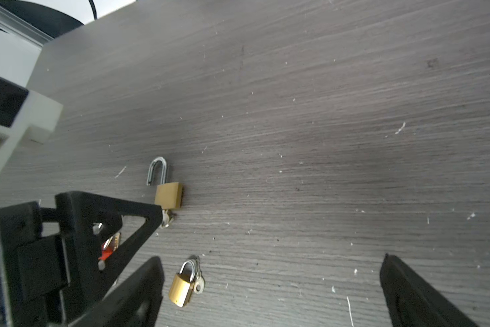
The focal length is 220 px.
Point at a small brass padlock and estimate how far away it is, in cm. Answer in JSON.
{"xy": [187, 282], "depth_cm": 21.1}
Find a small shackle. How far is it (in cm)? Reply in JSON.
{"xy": [160, 160], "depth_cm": 28.3}
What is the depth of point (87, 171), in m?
0.341
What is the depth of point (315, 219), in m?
0.191
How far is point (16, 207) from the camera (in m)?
0.117
